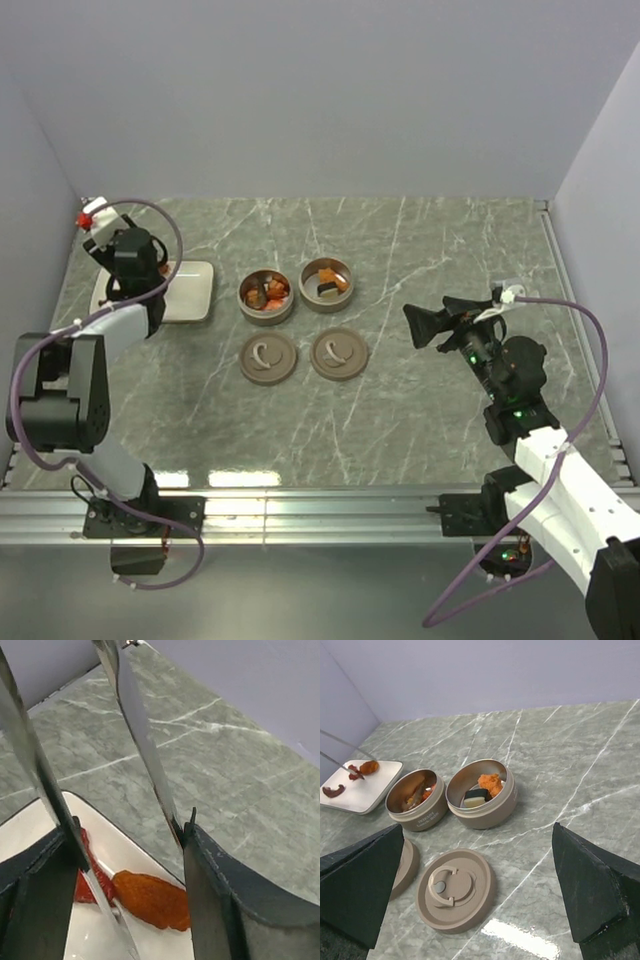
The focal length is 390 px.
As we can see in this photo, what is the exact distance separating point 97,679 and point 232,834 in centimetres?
21.5

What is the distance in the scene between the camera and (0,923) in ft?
0.228

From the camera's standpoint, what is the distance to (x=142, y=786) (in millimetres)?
360

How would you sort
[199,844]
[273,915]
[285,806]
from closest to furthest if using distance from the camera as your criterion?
[273,915] < [199,844] < [285,806]

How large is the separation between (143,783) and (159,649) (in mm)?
194

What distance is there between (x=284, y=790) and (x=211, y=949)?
0.335m

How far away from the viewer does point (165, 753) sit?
1.259 feet

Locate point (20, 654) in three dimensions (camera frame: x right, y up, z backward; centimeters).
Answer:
(-12.8, 13.3, -34.5)

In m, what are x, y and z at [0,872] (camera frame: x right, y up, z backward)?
(-0.038, -0.017, -0.092)

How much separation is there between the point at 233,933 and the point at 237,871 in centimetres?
3.3

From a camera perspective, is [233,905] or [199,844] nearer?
[233,905]

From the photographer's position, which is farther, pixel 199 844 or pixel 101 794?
pixel 101 794

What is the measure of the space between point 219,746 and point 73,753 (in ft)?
0.496

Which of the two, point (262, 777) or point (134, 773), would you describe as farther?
point (262, 777)

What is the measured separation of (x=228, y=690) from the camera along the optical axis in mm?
439

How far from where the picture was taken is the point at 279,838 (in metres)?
0.368

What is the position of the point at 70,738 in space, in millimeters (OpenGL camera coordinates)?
(-85, 58, -366)

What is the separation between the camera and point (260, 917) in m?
0.062

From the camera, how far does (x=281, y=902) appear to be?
0.254 feet

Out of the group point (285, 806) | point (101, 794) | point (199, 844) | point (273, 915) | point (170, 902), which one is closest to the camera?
point (273, 915)

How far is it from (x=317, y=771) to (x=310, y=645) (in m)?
0.133

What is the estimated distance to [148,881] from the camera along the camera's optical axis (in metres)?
0.283

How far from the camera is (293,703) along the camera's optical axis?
1.322 feet
